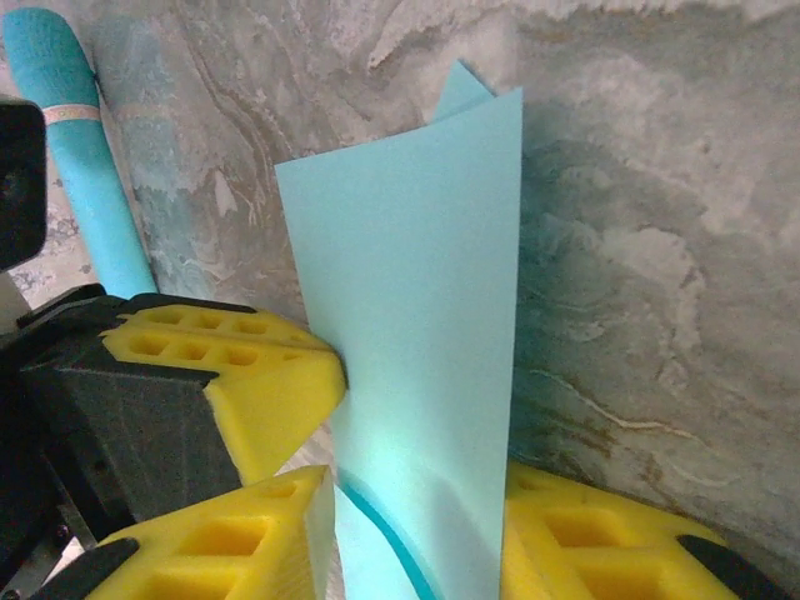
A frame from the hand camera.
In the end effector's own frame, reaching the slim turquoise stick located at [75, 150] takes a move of 0.208 m left, 0.027 m up and 0.252 m forward.
